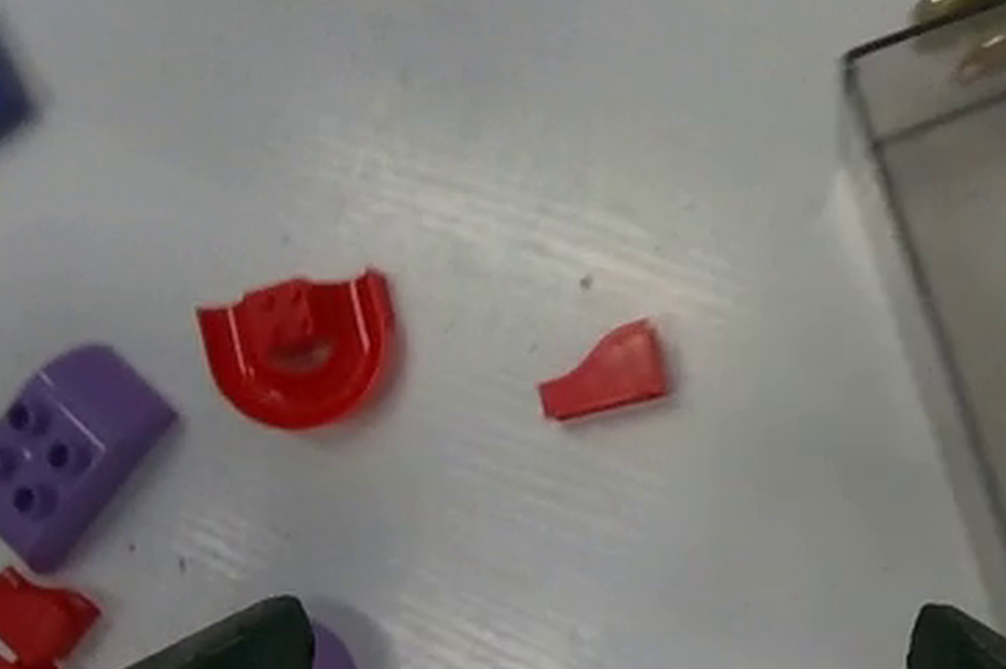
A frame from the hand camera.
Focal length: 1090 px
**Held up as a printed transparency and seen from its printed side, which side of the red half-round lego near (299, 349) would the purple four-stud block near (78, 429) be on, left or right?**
Left.

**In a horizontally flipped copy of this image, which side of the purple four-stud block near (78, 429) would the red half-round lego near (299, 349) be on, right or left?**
Left.

